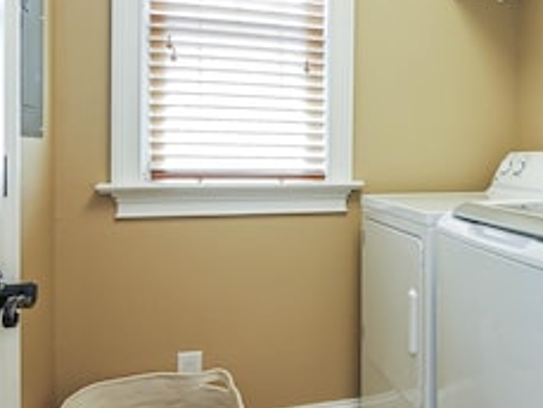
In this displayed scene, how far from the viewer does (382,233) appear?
7.05 feet

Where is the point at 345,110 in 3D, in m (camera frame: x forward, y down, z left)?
(2.46, -0.37, -0.30)

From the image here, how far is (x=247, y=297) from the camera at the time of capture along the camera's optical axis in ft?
8.25

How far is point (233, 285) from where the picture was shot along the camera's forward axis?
2.50m

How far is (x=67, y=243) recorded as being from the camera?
241 cm

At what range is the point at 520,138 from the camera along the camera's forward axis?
2563 mm

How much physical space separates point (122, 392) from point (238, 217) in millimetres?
695

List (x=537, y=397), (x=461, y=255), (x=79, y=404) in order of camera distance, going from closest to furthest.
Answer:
(x=537, y=397)
(x=461, y=255)
(x=79, y=404)

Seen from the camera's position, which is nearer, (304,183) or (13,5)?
(13,5)

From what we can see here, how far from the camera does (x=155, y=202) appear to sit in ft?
7.97

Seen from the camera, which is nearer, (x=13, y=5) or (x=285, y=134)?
(x=13, y=5)

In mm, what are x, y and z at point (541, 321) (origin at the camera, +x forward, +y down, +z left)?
(1133, 230, -518)

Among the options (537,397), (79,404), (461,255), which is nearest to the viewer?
(537,397)

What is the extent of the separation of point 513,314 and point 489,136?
1.49 meters

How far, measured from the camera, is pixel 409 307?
1.85 metres

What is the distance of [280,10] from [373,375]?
141 centimetres

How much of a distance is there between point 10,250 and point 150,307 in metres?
1.29

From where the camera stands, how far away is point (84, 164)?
7.88ft

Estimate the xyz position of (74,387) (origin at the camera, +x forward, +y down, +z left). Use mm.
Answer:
(2452, 621, 622)

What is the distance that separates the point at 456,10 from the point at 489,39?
193 mm

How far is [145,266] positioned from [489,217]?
4.60 feet

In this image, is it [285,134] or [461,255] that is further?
[285,134]

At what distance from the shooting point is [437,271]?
1.68 metres
